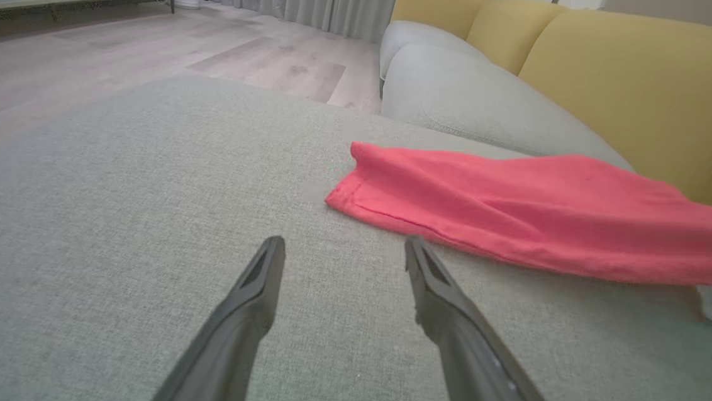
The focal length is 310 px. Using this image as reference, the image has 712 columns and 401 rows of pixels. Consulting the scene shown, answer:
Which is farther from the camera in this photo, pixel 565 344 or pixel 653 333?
pixel 653 333

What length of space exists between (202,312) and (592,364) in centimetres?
24.5

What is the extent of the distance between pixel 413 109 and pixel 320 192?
548mm

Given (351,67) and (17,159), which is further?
(351,67)

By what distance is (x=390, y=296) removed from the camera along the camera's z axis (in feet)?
0.641

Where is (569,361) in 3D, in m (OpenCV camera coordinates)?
(0.136, 0.102, 0.190)

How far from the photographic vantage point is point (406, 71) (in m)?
1.108

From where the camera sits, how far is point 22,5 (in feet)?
4.271

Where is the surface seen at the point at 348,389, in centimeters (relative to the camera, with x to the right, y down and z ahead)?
(-0.4, 9.8, 15.2)

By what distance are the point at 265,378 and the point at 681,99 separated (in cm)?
102.8

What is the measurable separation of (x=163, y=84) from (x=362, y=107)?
1.326 metres

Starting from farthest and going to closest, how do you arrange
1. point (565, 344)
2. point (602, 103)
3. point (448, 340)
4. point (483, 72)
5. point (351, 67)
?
point (351, 67)
point (483, 72)
point (602, 103)
point (565, 344)
point (448, 340)

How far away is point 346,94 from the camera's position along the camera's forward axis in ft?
5.794

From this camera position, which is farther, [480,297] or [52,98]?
[52,98]

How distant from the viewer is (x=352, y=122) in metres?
0.405

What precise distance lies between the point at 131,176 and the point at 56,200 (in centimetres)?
4.9

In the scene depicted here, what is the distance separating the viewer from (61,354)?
13.4cm

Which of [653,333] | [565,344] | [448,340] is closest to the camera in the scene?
[448,340]

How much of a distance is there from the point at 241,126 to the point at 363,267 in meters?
0.212

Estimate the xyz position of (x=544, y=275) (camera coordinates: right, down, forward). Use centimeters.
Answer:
(14.8, 5.9, 24.1)

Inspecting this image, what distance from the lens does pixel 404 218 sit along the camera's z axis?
0.247 meters

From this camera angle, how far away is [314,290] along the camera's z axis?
0.186m

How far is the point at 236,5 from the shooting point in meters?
3.375
